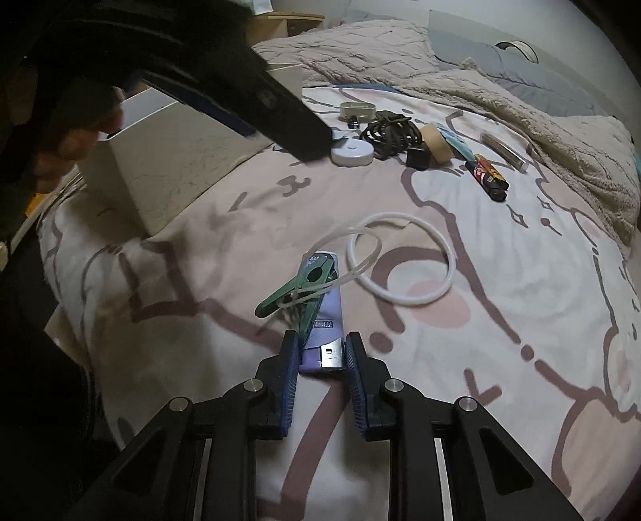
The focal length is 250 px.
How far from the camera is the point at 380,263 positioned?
170mm

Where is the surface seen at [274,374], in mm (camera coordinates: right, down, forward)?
(-18, 37, 87)

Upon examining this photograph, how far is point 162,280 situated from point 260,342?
0.098 meters

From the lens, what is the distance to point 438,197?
0.219 metres

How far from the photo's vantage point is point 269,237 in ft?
0.622

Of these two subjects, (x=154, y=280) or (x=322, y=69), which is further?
(x=322, y=69)

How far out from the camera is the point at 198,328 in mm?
136

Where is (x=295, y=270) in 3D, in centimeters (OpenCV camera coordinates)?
(-1.9, -0.4, 16.8)

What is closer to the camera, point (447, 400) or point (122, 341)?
point (447, 400)

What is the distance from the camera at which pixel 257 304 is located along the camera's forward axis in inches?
5.86

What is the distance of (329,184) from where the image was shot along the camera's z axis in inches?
9.20

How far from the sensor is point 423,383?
114mm

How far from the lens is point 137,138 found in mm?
138

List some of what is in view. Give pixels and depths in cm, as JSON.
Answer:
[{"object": "green peg", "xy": [309, 289], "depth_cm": 12.9}, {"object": "bed", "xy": [501, 281], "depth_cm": 15.9}, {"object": "purple lighter", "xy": [323, 321], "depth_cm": 12.6}]

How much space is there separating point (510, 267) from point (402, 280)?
0.107 meters

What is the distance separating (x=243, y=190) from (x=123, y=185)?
0.405 feet

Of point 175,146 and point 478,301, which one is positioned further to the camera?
point 175,146

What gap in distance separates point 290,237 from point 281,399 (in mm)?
135
